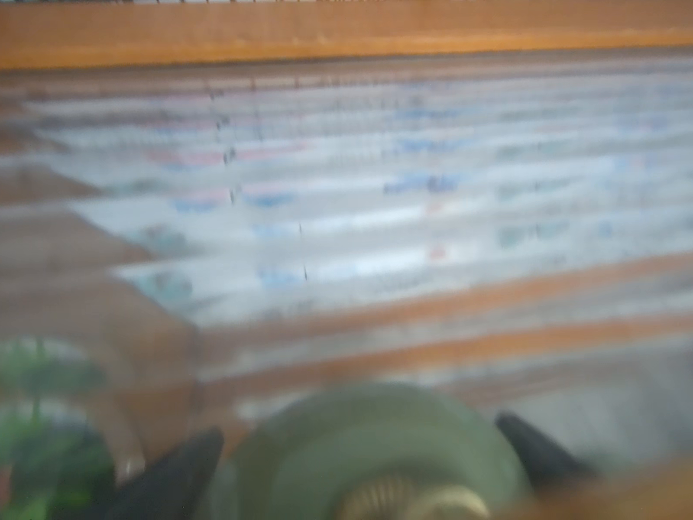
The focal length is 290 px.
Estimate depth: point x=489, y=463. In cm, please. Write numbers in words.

seven centimetres

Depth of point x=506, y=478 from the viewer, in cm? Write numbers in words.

seven centimetres

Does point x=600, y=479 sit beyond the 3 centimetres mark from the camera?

yes

